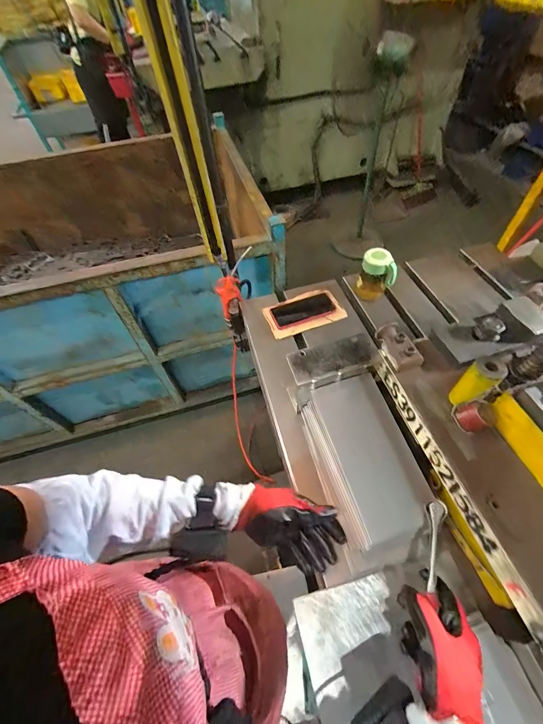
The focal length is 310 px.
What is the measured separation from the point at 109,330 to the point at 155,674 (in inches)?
46.48

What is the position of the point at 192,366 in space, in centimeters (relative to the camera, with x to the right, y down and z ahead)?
(-39.9, 2.3, 154.3)

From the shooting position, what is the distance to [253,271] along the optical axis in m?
1.092

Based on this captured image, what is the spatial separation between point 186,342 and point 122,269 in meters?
0.440

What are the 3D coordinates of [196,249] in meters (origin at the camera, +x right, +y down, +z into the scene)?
(-0.238, -0.359, 0.973)

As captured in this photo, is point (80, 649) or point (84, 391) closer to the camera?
point (80, 649)

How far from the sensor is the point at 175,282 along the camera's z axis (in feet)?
3.537

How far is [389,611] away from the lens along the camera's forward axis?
17.92 inches

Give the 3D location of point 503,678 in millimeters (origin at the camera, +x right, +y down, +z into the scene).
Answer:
(289, 394, 384)

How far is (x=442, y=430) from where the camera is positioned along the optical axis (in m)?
0.488

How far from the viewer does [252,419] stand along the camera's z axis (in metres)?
1.701

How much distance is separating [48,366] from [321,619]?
4.319ft

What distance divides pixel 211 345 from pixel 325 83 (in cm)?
209.6

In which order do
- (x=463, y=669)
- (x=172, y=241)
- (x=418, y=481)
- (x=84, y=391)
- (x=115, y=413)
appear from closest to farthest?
(x=463, y=669) → (x=418, y=481) → (x=84, y=391) → (x=115, y=413) → (x=172, y=241)

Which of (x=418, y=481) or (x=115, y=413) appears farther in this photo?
(x=115, y=413)

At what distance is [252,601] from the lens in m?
0.508

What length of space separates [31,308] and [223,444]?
1.080 metres

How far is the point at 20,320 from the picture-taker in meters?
1.090

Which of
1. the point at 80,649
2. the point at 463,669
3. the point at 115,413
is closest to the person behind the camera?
the point at 80,649

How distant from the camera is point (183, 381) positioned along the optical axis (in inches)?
63.75

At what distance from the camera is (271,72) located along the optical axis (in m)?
2.133

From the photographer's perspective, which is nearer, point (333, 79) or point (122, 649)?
point (122, 649)

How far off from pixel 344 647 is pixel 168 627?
32.2 cm
